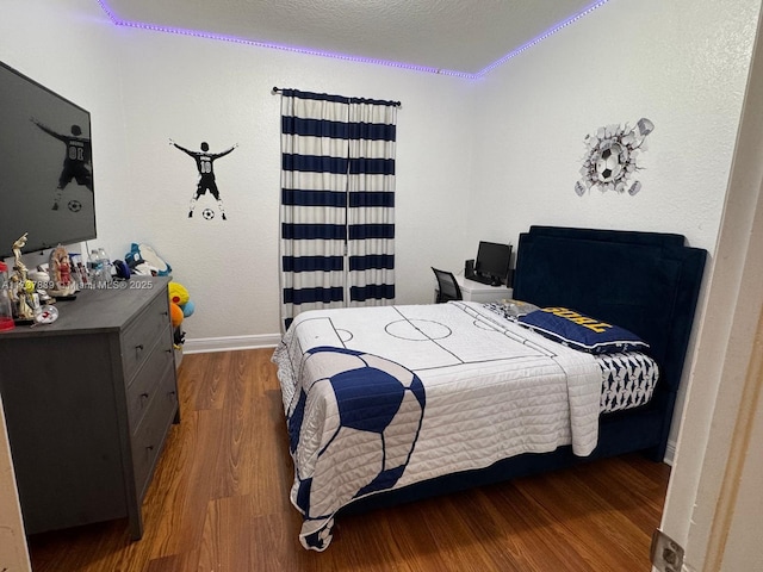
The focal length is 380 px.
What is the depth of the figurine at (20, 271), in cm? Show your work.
Edges: (20, 236), (27, 320)
True size ≈ 28.6 cm
Size in the image = √((27 − 20)² + (320 − 236)²) = 84 px
Depth = focal length × true size ÷ size in the image = 380 × 28.6 ÷ 84 = 129.4 cm
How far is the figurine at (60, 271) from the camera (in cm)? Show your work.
Edges: (61, 245), (62, 297)
True size ≈ 22.0 cm
Size in the image = √((62 − 61)² + (297 − 245)²) = 52 px
Depth = focal length × true size ÷ size in the image = 380 × 22.0 ÷ 52 = 160.8 cm
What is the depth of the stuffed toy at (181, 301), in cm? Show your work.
Edges: (171, 280), (177, 328)
True size ≈ 36.8 cm
Size in the image = √((177 − 171)² + (328 − 280)²) = 48 px
Depth = focal length × true size ÷ size in the image = 380 × 36.8 ÷ 48 = 291.3 cm
